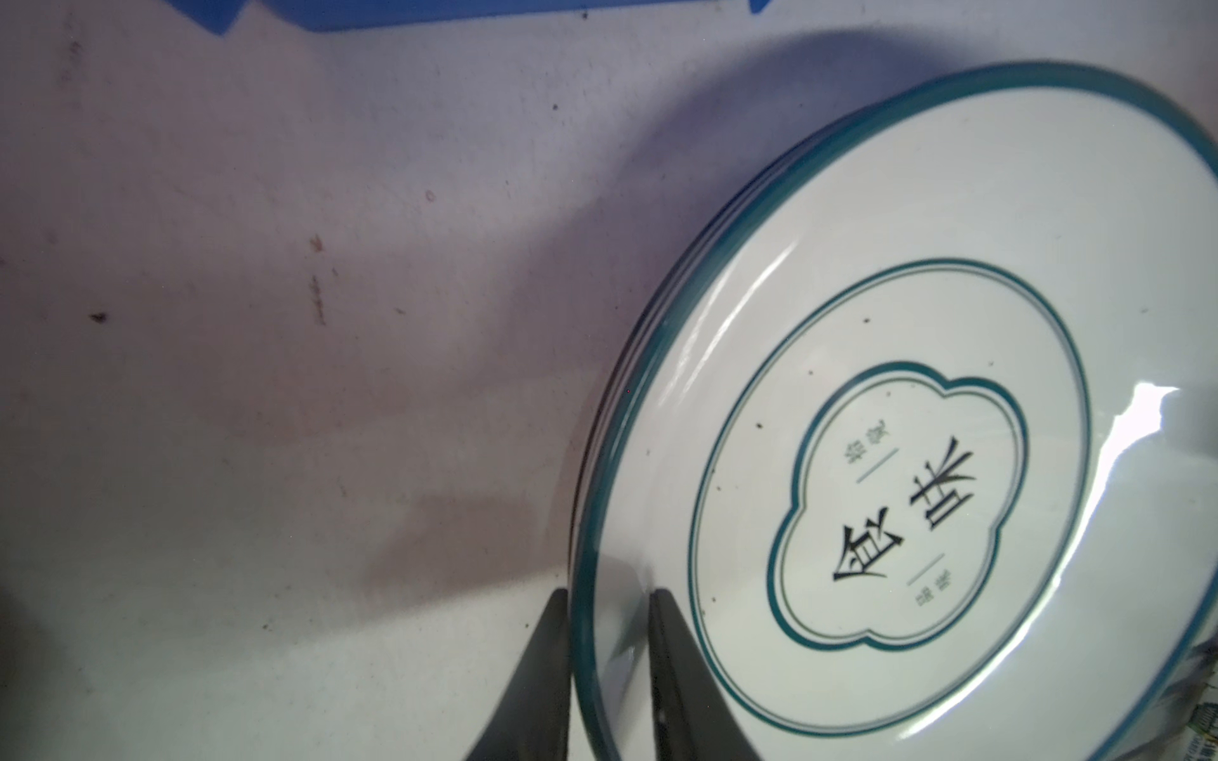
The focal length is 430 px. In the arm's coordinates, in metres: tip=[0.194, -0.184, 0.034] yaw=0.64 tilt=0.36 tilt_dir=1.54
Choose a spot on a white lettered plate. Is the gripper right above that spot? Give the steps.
White lettered plate: at (903, 463)
Where the gripper would land: (607, 620)
Offset right in the image ≈ 0.084 m
Offset up in the image ≈ 0.024 m
Image right, in the arm's axes = (cos(yaw), sin(yaw)) = (cos(0.64), sin(0.64)) = (0.802, 0.597)
Image up, in the arm's axes = (-sin(yaw), cos(yaw)) = (-0.597, 0.802)
Move = offset right × image right + offset up × image up = 0.084 × (0.802, 0.597) + 0.024 × (-0.597, 0.802) = (0.053, 0.069) m
Target = tip + move = (0.194, -0.184) + (0.053, 0.069) = (0.247, -0.115) m
Length of the move = √(0.053² + 0.069²) = 0.087 m
Lined up (within 0.02 m)? 0.087 ≥ 0.02, so no
